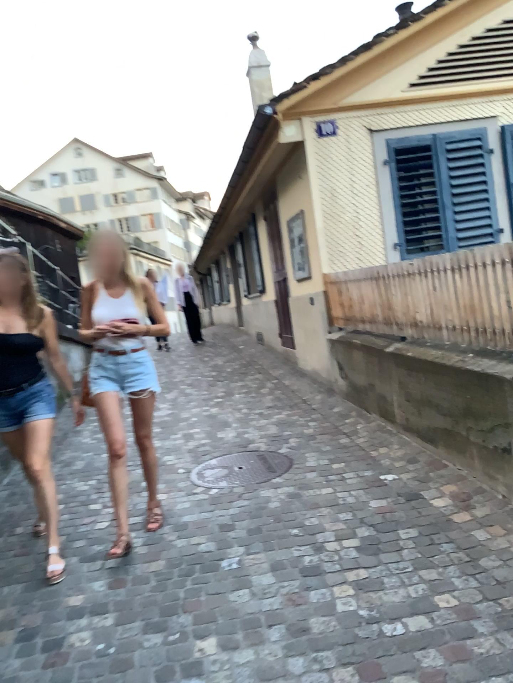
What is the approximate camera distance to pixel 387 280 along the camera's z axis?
4.26m

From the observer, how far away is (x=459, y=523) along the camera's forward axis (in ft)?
9.31

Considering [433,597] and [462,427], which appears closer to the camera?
[433,597]

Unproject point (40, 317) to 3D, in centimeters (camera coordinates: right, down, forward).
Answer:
(-118, -9, 312)

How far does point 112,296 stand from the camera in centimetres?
315

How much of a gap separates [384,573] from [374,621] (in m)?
0.33

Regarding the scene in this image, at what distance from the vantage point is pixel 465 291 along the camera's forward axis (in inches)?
130

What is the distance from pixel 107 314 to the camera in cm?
312

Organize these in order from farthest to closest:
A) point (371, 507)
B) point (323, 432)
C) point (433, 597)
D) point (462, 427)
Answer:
1. point (323, 432)
2. point (462, 427)
3. point (371, 507)
4. point (433, 597)

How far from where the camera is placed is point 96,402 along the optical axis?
312 centimetres

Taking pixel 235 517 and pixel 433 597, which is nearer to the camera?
pixel 433 597

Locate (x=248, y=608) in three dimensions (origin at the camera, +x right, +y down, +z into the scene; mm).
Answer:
(-28, 1120, 2324)

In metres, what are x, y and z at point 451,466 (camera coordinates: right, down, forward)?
(1.21, 0.82, 3.52)

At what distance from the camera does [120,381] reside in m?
3.13

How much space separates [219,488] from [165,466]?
0.70 m

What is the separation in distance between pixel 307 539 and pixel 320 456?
1.27 meters

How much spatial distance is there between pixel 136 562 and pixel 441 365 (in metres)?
2.08

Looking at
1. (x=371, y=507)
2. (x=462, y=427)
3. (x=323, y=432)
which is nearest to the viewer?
(x=371, y=507)

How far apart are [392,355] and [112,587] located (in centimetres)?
251

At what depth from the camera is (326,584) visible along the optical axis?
2.43 m

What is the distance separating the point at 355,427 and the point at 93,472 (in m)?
2.09

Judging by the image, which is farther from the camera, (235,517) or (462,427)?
(462,427)

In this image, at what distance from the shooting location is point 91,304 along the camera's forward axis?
319 cm
